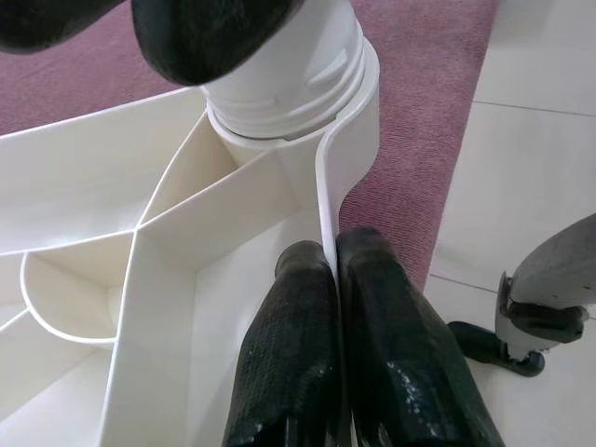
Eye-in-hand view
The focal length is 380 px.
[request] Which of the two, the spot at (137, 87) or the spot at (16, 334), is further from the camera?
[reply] The spot at (137, 87)
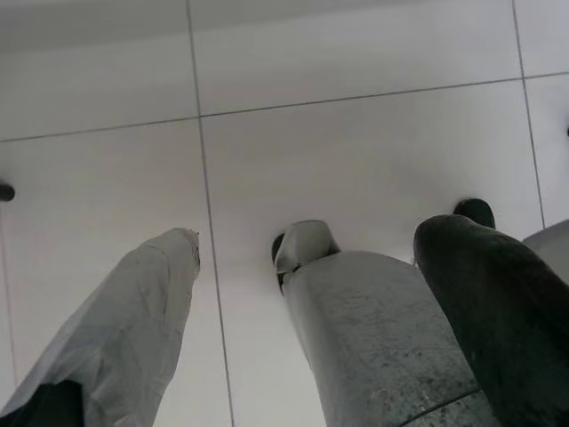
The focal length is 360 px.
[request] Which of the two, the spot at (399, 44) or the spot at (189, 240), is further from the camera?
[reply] The spot at (399, 44)
